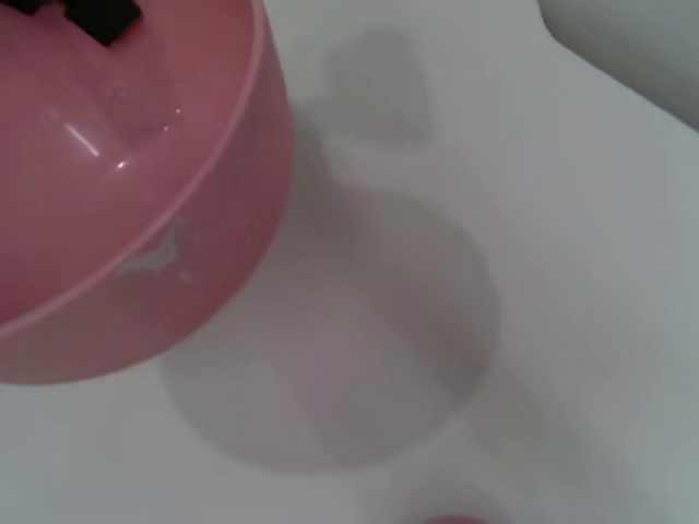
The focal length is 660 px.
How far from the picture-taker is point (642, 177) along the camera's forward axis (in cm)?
33.1

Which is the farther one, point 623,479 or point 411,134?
point 411,134

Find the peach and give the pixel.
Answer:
(453, 520)

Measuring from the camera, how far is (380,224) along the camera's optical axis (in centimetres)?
34.0

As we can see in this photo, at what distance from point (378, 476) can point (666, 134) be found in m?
0.226

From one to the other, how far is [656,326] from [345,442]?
0.144 meters

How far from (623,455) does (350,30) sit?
29.6 cm

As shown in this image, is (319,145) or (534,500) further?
(319,145)

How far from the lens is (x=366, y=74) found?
40.0 cm

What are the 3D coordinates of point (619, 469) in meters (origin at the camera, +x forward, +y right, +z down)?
(0.261, 0.103, 0.081)

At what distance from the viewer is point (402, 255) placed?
1.076 feet

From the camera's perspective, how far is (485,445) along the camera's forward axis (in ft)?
0.898

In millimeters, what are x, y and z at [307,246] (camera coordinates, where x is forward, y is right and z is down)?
(341, -26, -9)

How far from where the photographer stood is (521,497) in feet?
0.857

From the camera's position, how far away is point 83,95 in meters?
0.306

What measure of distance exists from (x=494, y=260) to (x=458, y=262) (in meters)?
0.017

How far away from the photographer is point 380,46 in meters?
0.411
